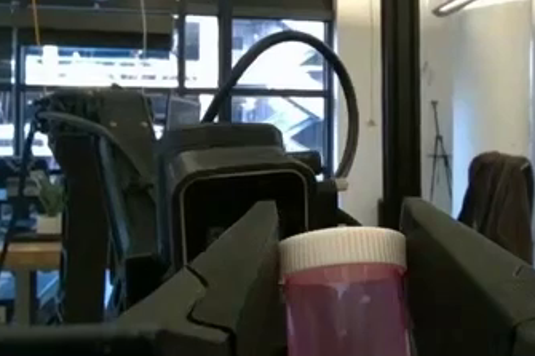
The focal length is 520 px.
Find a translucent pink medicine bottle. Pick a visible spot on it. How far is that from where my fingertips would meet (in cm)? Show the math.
Where the fingertips would meet: pixel (336, 226), depth ~ 11.0 cm
Translucent pink medicine bottle: pixel (344, 261), depth ~ 9.4 cm
Forward = object depth - fingertip depth = 9.4 - 11.0 = -1.6 cm
Right of the fingertips ~ 0.0 cm
Down from the fingertips ~ 0.4 cm
Total distance = sqrt(forward**2 + right**2 + down**2) = sqrt((-1.6)**2 + 0.0**2 + 0.4**2) = 1.6 cm
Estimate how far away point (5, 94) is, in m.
4.112
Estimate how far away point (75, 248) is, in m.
0.489
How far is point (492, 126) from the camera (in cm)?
448.6
